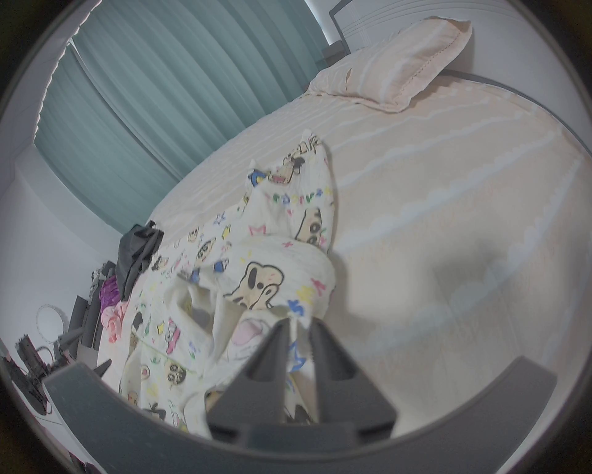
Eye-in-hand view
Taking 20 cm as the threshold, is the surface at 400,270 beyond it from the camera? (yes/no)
No.
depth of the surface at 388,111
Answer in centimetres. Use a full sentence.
The surface at 388,111 lies at roughly 22.1 cm from the camera.
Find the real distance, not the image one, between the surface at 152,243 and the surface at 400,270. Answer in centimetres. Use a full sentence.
The actual distance between the surface at 152,243 and the surface at 400,270 is close to 60.2 cm.
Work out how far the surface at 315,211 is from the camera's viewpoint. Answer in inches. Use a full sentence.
The distance from the camera to the surface at 315,211 is 5.7 in.
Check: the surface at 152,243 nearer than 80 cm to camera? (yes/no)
Yes.
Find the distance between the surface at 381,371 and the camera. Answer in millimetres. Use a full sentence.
Looking through the camera, the surface at 381,371 is about 68 mm away.
